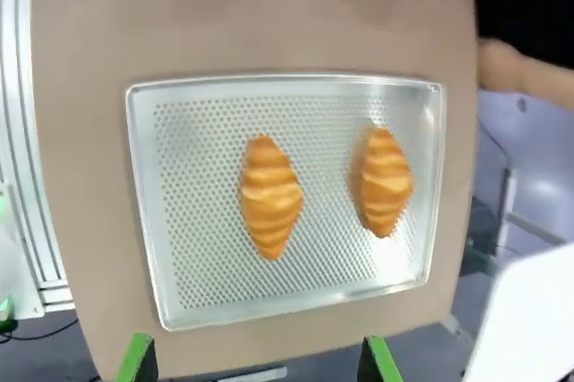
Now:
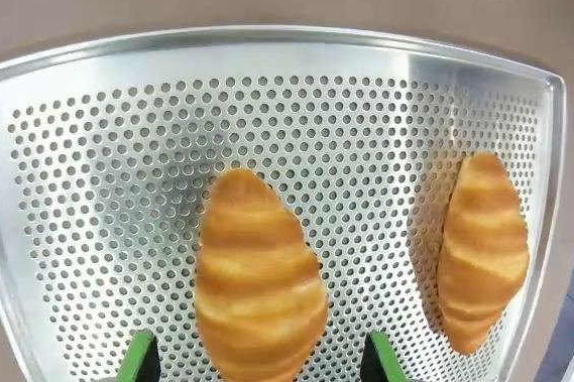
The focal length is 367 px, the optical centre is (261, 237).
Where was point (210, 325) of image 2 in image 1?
[251, 201]
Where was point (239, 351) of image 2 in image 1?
[263, 213]
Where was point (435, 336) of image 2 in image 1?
[364, 229]
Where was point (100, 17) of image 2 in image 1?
[200, 65]
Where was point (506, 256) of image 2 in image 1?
[392, 178]
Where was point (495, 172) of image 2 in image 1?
[386, 137]
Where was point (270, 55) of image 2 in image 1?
[276, 87]
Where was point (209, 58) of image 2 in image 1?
[250, 88]
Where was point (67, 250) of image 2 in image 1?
[179, 172]
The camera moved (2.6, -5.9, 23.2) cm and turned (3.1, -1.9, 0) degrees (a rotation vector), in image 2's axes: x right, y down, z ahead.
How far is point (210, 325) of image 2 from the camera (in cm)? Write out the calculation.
Same point in image 1: (251, 201)
Lens distortion: small
Corrected for the turn = (251, 201) rotated by (-3.1, 1.9, 0) degrees = (263, 221)
Shift in y = 221 − 325 = -104 px
Pixels from centre = 221 − 237 = -16 px
Depth = (focal length × move down − pixels from centre × move ahead) ÷ shift = (367 × (-5.9) − (-16) × 23.2) ÷ (-104) = (-2165.3 − (-371.2)) ÷ (-104) = -1794.1 ÷ (-104) = 17.3 cm
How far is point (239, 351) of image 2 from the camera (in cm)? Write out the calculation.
Same point in image 1: (263, 213)
Lens distortion: small
Corrected for the turn = (263, 213) rotated by (-3.1, 1.9, 0) degrees = (275, 233)
Shift in y = 233 − 351 = -118 px
Pixels from centre = 233 − 237 = -4 px
Depth = (focal length × move down − pixels from centre × move ahead) ÷ shift = (367 × (-5.9) − (-4) × 23.2) ÷ (-118) = (-2165.3 − (-92.8)) ÷ (-118) = -2072.5 ÷ (-118) = 17.6 cm
